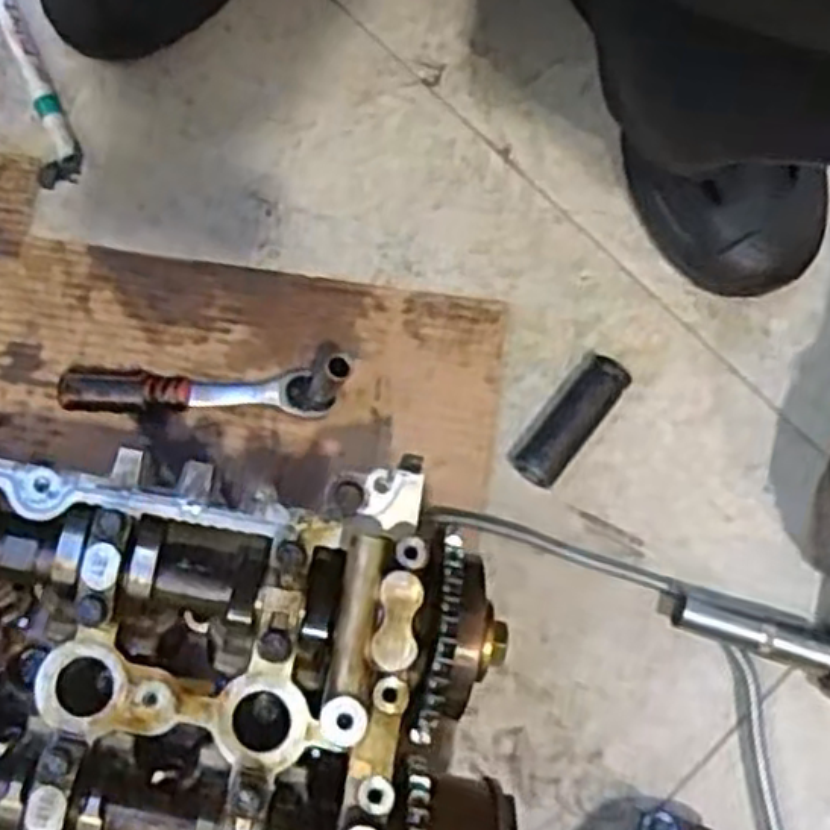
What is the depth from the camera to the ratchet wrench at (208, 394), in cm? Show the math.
Edges: (57, 382), (346, 382)
Real size parallel to the image plane ~ 16.1 cm
Size in the image = 346 - 57 = 289 px
Focal length ~ 1000 px
Distance from the camera = focal length * real size / size in the image = 1000 * 16.1 / 289 = 55.7 cm
